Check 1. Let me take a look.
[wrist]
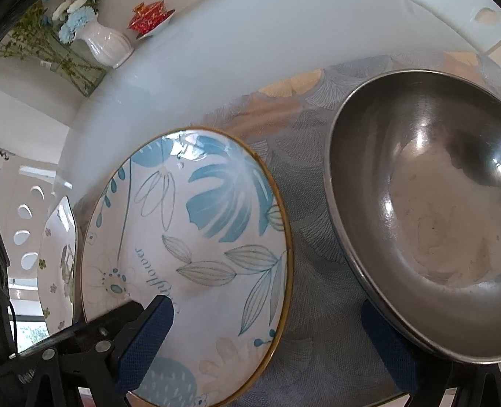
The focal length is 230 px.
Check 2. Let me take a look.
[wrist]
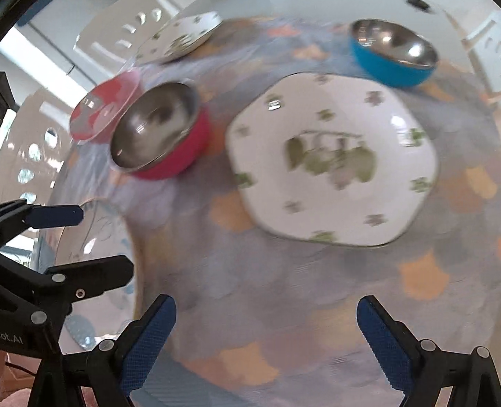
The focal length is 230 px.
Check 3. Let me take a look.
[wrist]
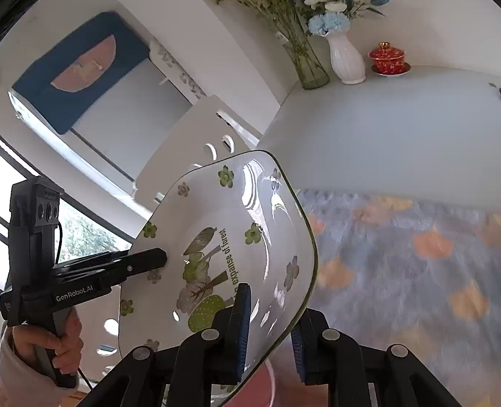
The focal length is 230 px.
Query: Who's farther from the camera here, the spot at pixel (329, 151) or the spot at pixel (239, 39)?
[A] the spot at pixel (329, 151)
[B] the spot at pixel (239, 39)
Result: B
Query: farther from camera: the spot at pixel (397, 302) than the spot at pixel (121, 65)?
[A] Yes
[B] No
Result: B
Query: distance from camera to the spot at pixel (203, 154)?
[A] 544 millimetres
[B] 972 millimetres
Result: A
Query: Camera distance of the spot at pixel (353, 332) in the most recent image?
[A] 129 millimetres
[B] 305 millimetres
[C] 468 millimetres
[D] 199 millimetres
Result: D
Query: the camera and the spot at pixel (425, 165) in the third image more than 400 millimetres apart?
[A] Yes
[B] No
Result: B
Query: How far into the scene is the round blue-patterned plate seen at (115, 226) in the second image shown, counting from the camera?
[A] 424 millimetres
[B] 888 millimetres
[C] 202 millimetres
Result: C
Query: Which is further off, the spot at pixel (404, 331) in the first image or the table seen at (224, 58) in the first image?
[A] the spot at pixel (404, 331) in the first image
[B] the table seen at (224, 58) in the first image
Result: B
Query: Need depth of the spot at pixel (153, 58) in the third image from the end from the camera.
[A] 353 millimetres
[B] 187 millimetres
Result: A
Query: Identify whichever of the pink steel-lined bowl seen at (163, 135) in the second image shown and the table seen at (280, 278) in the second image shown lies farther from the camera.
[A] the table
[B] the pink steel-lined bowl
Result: B
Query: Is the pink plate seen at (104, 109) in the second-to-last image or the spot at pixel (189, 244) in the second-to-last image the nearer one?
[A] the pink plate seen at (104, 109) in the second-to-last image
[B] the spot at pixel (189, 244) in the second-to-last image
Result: B
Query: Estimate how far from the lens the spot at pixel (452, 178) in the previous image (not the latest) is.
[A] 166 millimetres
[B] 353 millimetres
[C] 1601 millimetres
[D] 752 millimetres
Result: A
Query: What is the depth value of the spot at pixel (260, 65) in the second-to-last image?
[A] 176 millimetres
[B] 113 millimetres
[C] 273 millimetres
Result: C
